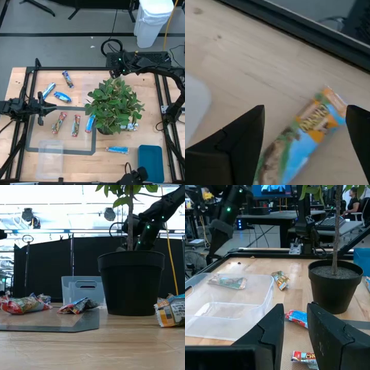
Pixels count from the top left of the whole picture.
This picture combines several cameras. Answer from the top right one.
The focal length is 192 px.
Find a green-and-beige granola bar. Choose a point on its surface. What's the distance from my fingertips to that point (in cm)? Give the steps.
Where the fingertips would meet: pixel (306, 112), depth ≈ 10.9 cm
Green-and-beige granola bar: pixel (302, 135), depth ≈ 18.2 cm
Forward = object depth − fingertip depth = 18.2 − 10.9 = 7.3 cm
Right of the fingertips ≈ 0.3 cm
Down from the fingertips ≈ 3.4 cm
Straight-line distance = √(forward² + right² + down²) = √(7.3² + 0.3² + 3.4²) = 8.1 cm
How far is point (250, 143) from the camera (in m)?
0.078
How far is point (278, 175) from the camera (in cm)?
17.9
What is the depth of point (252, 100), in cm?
21.7
